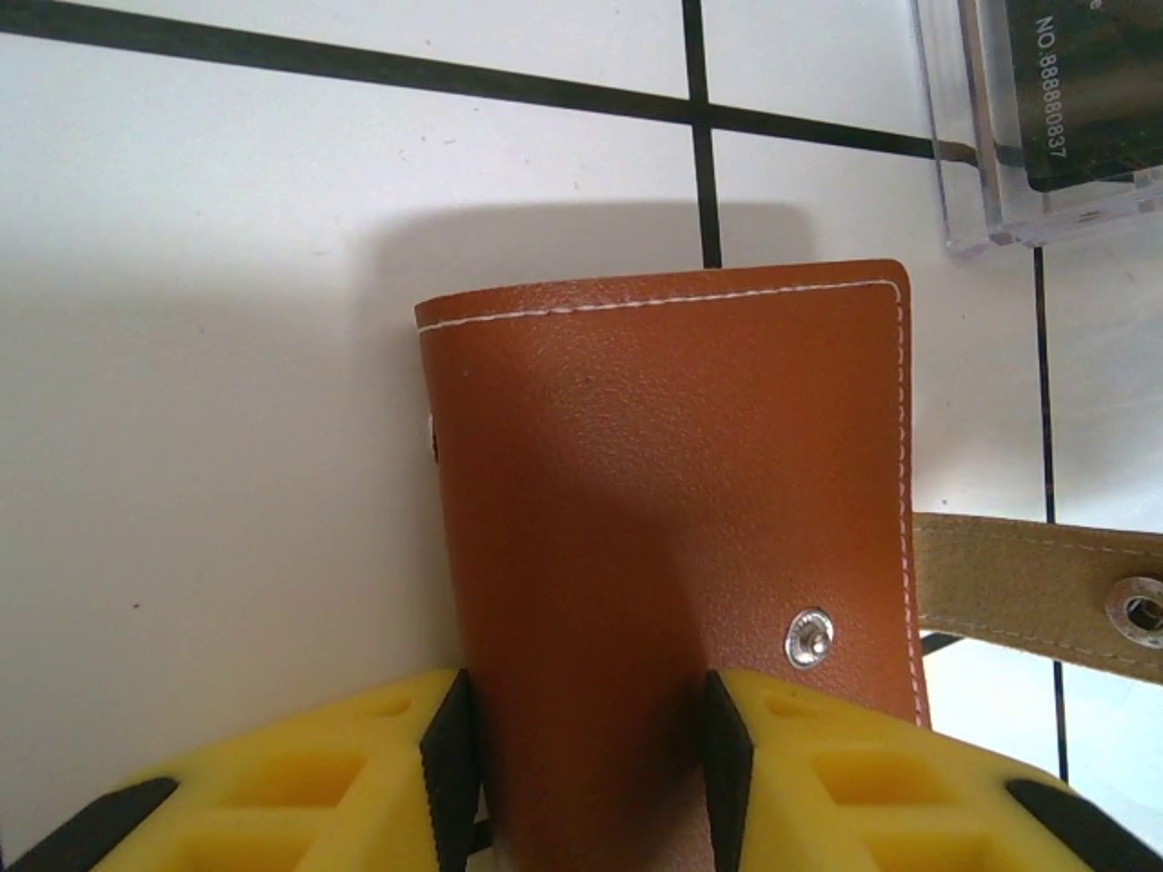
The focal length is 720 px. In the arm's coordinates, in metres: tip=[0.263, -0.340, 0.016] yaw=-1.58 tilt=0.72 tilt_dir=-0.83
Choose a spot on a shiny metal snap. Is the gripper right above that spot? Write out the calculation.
Shiny metal snap: at (809, 634)
Going straight down, the gripper lands at: (588, 701)
Offset right in the picture ≈ 0.029 m
Offset up in the picture ≈ 0.007 m
Picture right, in the arm's axes = (cos(yaw), sin(yaw)) = (cos(-1.58), sin(-1.58)) = (-0.009, -1.000)
Picture up, in the arm's axes = (-sin(yaw), cos(yaw)) = (1.000, -0.009)
Move = offset right × picture right + offset up × picture up = 0.029 × (-0.009, -1.000) + 0.007 × (1.000, -0.009) = (0.007, -0.029) m
New position = tip + move = (0.263, -0.340) + (0.007, -0.029) = (0.270, -0.369) m
Length of the move = √(0.007² + (-0.029)²) = 0.030 m
Lined up (within 0.02 m)? 0.030 ≥ 0.02, so no
